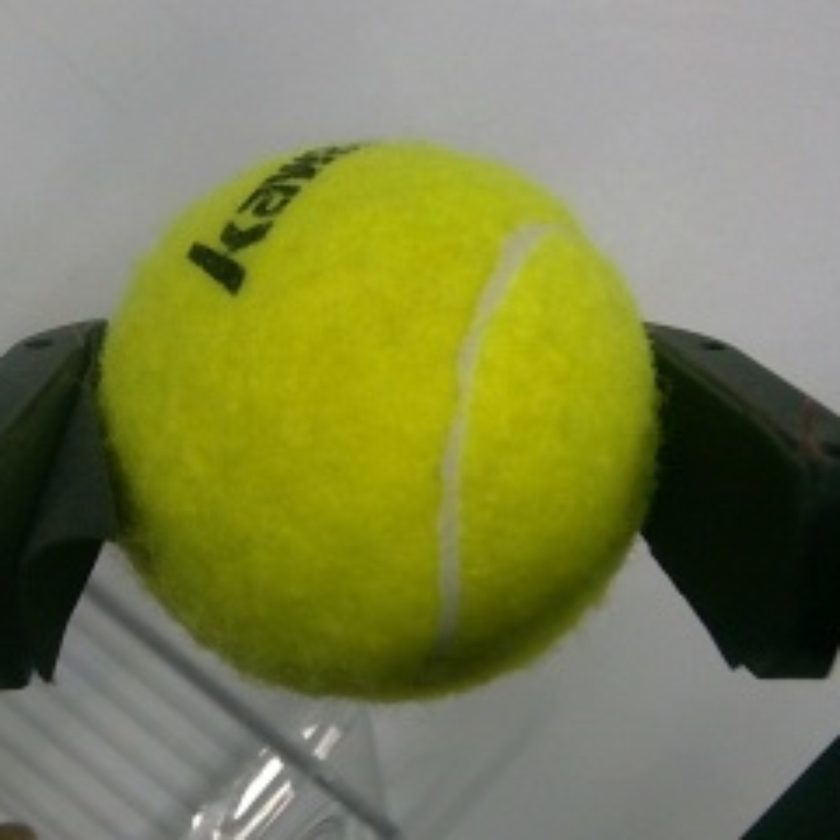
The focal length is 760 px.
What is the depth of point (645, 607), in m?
0.219
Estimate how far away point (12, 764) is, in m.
0.217
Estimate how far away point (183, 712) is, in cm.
21.8
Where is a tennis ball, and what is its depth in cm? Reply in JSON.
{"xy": [379, 393], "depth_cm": 6.5}
